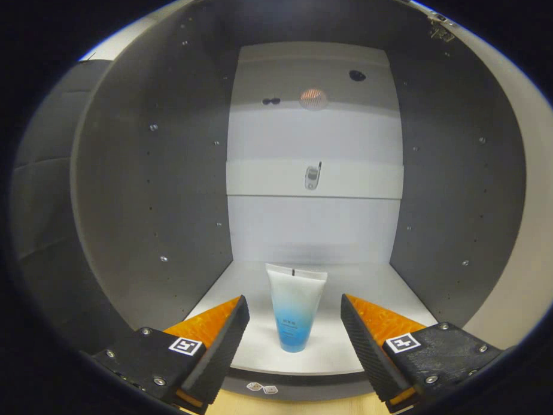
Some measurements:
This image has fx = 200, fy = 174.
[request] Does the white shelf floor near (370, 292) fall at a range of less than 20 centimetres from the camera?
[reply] nope
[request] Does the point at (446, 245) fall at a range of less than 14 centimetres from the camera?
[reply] nope
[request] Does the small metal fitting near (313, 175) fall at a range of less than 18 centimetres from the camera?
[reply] nope
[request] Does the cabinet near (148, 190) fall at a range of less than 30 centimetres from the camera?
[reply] yep
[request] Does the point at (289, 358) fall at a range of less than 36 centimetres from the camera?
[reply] yep
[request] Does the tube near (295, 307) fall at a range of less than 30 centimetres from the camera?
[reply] yep
